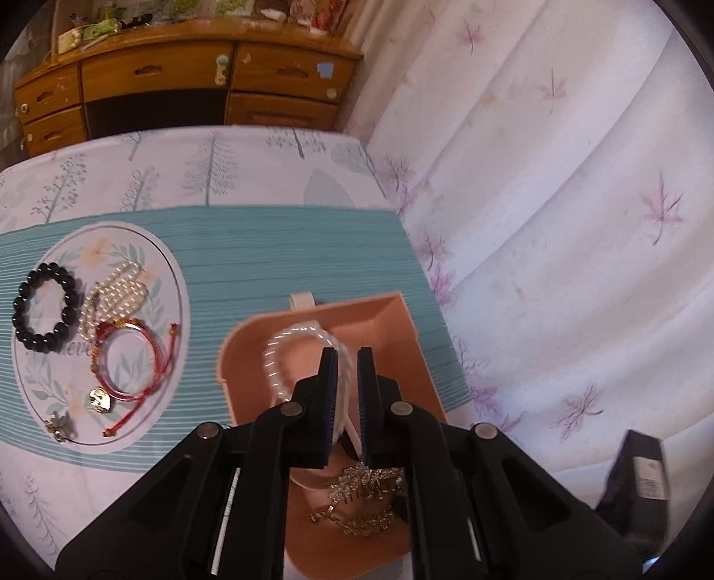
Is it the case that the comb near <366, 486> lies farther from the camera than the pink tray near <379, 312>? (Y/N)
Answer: N
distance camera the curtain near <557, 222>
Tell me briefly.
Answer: The curtain near <557, 222> lies at roughly 0.228 meters from the camera.
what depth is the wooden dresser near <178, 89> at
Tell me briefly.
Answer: The distance from the camera to the wooden dresser near <178, 89> is 0.504 meters.
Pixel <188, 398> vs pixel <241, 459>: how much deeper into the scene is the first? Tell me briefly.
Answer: The extra depth of pixel <188, 398> over pixel <241, 459> is 0.088 meters.
